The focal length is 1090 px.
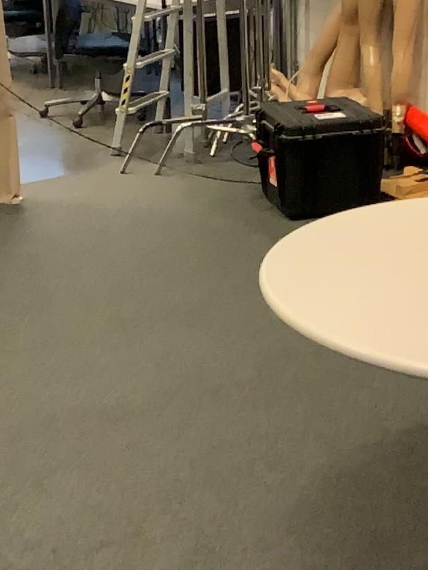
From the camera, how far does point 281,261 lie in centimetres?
221

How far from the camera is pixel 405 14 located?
189 inches

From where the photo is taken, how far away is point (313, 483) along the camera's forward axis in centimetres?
279

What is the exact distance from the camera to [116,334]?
364cm

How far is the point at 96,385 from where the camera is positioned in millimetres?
3309

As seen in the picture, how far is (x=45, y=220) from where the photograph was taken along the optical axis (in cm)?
473

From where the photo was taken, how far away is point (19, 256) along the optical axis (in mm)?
4319

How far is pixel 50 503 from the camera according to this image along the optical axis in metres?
2.73

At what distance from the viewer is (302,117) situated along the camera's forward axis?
4.66 metres
